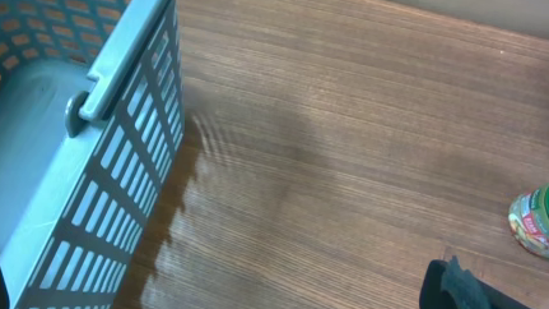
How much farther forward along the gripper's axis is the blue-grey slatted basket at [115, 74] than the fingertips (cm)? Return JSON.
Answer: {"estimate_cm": 10.9}
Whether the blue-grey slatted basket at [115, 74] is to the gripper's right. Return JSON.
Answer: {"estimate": false}
